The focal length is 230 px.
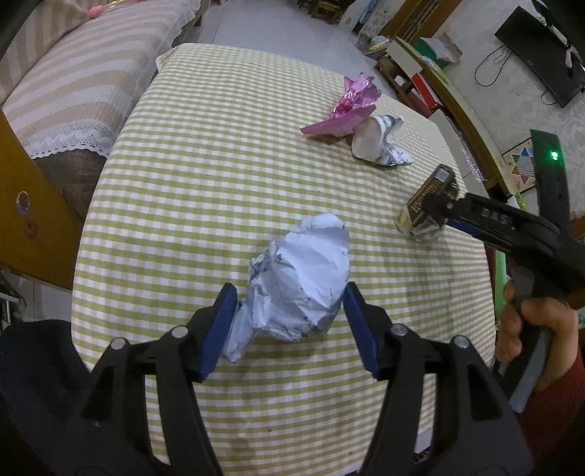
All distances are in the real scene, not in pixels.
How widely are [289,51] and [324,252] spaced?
159.3 centimetres

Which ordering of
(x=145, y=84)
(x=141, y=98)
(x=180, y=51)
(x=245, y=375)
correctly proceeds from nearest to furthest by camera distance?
(x=245, y=375)
(x=141, y=98)
(x=180, y=51)
(x=145, y=84)

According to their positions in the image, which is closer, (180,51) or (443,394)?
(443,394)

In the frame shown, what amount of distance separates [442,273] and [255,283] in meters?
0.226

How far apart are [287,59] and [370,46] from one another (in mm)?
2152

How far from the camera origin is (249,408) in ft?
0.382

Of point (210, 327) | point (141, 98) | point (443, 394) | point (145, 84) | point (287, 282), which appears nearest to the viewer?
point (443, 394)

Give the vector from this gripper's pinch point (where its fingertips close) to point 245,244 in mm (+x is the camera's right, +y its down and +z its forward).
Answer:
(-33, -25, 28)

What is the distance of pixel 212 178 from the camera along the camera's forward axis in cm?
16.8

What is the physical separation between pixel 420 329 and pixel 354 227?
0.125m

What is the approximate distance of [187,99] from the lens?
18.9 centimetres

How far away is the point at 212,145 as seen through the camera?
17.8 cm

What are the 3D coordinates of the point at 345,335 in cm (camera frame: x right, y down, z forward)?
(4.1, 8.2, 15.8)

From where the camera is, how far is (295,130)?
21.8cm

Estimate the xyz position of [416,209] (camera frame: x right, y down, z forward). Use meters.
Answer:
(0.125, -0.021, 0.202)

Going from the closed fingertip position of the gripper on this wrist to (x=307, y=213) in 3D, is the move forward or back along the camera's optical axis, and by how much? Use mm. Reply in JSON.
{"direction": "forward", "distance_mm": 54}

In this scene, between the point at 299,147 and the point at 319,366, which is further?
the point at 299,147

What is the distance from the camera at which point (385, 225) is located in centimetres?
21.2

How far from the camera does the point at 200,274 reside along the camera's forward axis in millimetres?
140

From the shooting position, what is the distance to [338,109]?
0.742 feet

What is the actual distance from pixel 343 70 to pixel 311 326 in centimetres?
167.3

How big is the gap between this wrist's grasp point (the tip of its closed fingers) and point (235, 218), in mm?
69

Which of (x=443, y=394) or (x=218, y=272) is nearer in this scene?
(x=443, y=394)

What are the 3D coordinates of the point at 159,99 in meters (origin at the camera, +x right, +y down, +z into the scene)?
(-0.140, -0.138, 0.177)

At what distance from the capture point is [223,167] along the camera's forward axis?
0.175 meters

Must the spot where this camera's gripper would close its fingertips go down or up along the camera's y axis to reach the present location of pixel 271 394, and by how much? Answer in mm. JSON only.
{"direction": "down", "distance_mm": 79}

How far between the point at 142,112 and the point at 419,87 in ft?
5.395
